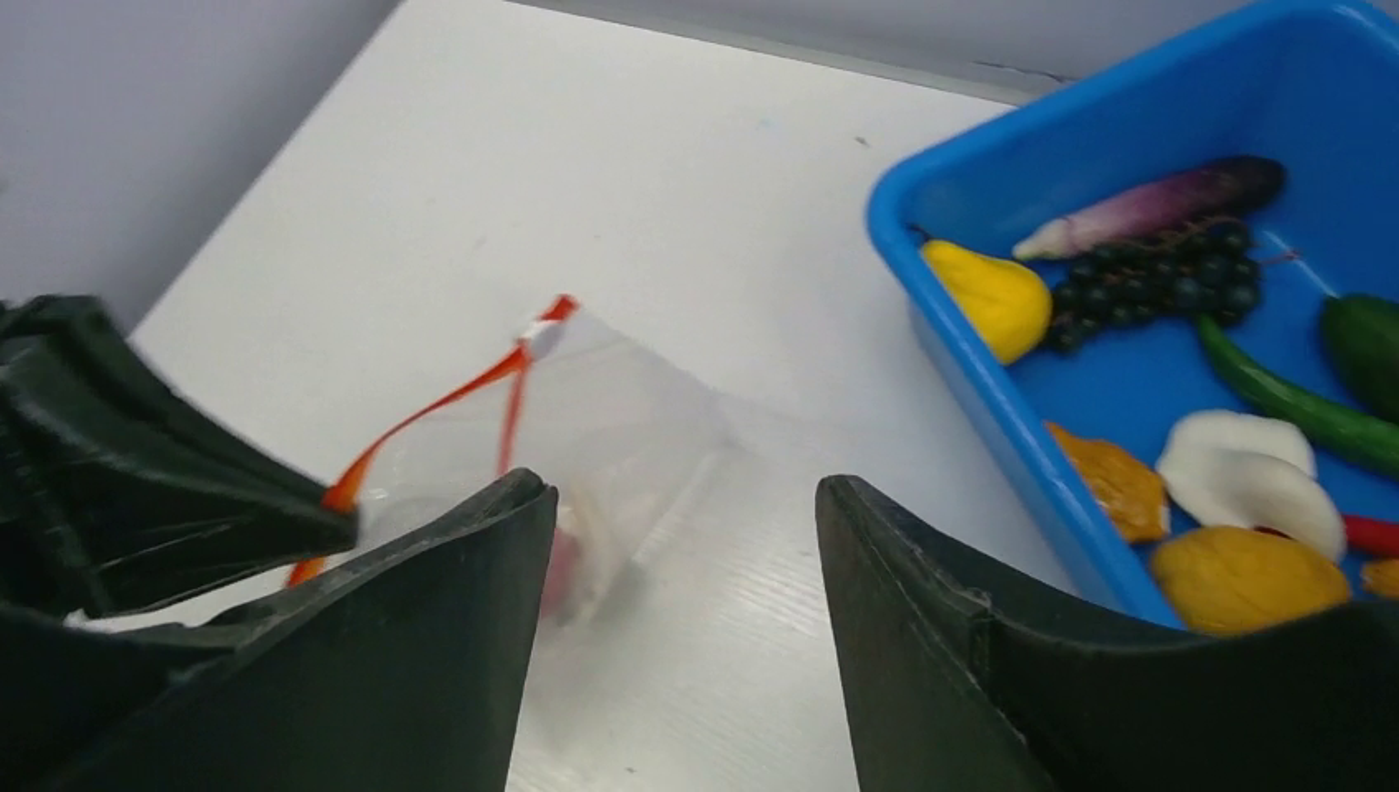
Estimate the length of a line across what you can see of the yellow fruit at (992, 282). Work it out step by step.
True size ≈ 7.1 cm
Endpoints: (968, 249), (1037, 344)
Apparent size = √((1037 - 968)² + (344 - 249)²) = 117 px
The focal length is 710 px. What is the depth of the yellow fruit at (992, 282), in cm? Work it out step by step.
Depth = focal length × true size / apparent size = 710 × 7.1 / 117 = 43.1 cm
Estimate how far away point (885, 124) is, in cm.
57.1
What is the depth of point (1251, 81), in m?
0.43
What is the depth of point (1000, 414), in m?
0.34
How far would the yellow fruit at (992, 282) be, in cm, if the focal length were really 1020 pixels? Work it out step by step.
Depth = focal length × true size / apparent size = 1020 × 7.1 / 117 = 61.9 cm
